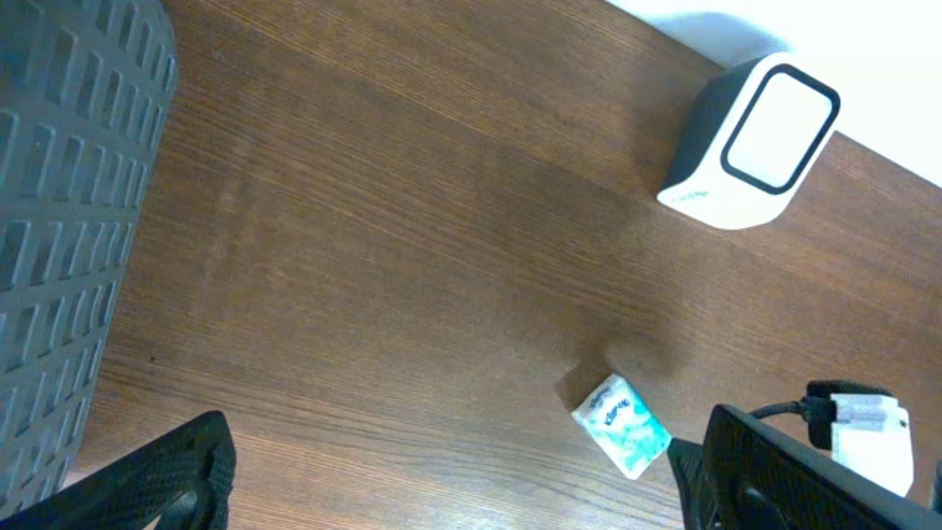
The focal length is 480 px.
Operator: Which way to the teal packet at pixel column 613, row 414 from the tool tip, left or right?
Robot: Right
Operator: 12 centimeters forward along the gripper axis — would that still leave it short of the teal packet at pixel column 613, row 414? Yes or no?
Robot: Yes
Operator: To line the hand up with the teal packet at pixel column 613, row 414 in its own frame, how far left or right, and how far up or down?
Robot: Right 11.7 centimeters, then down 21.3 centimeters
